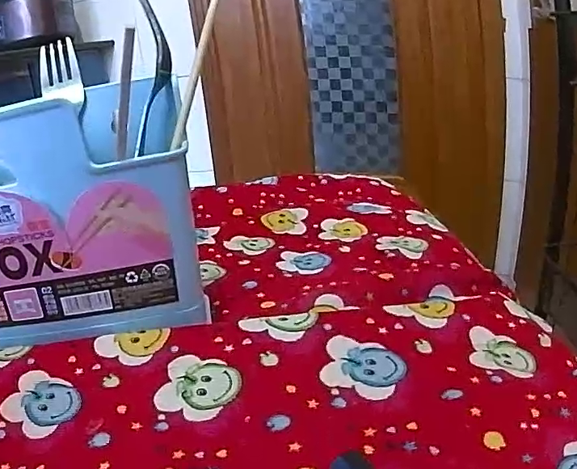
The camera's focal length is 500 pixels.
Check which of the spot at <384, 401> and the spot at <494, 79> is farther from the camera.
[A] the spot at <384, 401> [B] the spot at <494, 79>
[B]
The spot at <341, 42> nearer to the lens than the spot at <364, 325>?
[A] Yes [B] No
[B]
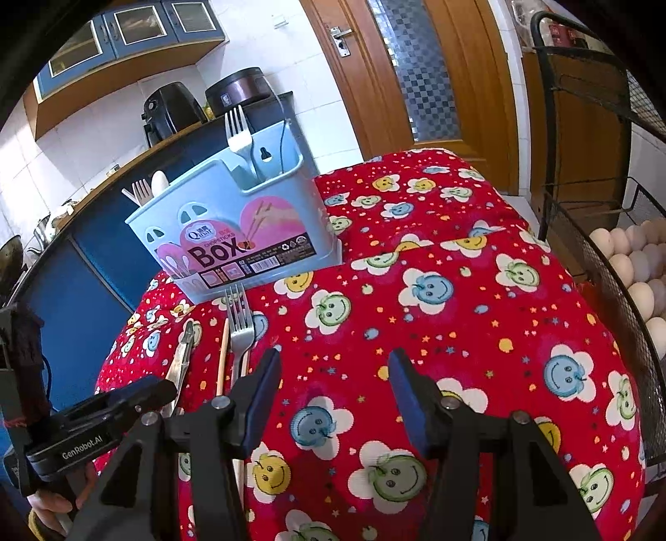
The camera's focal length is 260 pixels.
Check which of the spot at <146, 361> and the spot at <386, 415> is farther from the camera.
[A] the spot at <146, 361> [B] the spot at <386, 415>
[A]
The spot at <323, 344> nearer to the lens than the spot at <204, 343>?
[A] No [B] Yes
[B]
